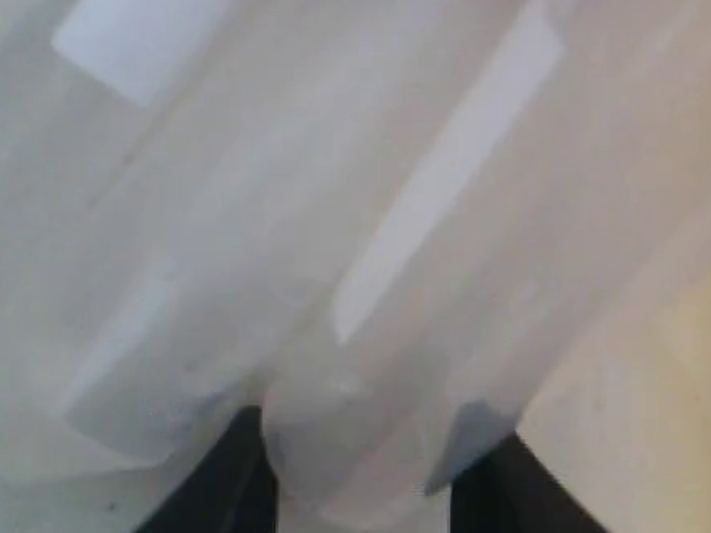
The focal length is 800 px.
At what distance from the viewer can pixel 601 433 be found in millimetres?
135

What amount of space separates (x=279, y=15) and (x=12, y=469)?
7.1 cm

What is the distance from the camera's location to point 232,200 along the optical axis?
0.371 feet

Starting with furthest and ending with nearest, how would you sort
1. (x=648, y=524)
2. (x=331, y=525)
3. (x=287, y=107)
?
(x=648, y=524) > (x=287, y=107) > (x=331, y=525)

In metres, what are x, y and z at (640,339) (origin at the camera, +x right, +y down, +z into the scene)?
(0.047, 0.012, 0.133)

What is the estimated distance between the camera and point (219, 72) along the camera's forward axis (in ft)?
0.34

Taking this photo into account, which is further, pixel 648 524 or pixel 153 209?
pixel 648 524

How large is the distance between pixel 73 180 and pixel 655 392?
0.319ft

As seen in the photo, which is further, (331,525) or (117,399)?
(117,399)

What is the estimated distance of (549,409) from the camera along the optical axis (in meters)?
0.13

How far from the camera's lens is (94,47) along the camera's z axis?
3.84 inches

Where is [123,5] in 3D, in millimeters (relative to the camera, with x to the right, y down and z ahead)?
(-28, -31, 96)

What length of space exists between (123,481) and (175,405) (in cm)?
1.3

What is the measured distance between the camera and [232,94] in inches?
4.22

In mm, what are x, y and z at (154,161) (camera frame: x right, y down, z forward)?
(-27, -14, 107)

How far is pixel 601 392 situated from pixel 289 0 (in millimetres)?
80

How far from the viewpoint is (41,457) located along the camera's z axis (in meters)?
0.11

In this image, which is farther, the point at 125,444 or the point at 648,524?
the point at 648,524

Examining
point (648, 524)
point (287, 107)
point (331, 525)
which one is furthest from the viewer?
point (648, 524)

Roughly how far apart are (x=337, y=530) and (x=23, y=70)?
0.07 metres

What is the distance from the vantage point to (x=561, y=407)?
0.435ft

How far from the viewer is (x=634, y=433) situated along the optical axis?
0.14 m

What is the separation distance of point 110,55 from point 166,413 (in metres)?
0.05
